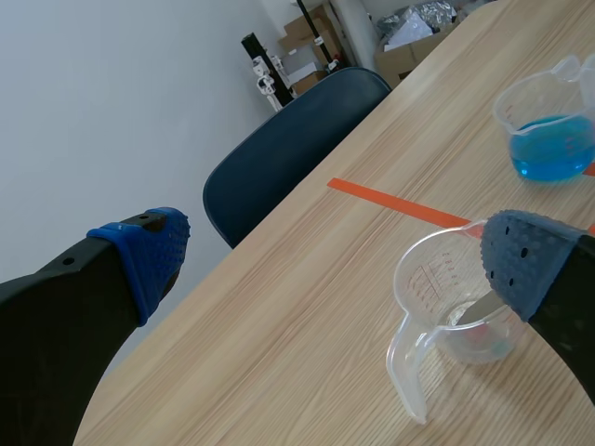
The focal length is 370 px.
camera depth of point (169, 245): 11.1 centimetres
point (87, 172) observed depth: 102.1 centimetres
measured depth of point (146, 168): 119.5 centimetres
camera-to-point (201, 161) distance: 142.8 centimetres
point (279, 39) z distance from camera: 243.7 centimetres
point (165, 120) camera distance: 131.9 centimetres
point (219, 332) distance from viewpoint: 49.7 centimetres
